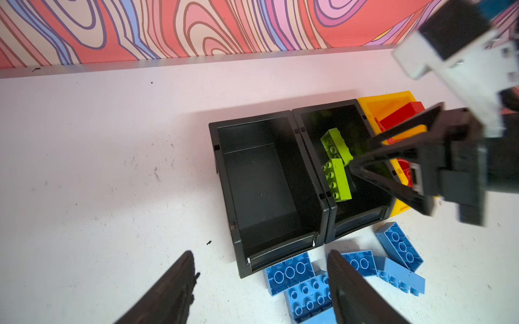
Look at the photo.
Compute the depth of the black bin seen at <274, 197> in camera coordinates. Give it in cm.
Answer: roughly 29.3 cm
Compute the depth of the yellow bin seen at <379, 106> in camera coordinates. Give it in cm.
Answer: roughly 32.1 cm
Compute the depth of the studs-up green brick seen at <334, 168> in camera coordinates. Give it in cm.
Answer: roughly 29.6 cm
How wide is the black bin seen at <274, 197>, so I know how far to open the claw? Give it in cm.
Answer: roughly 11.9 cm
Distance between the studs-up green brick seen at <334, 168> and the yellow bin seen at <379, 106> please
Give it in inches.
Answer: roughly 5.4 in
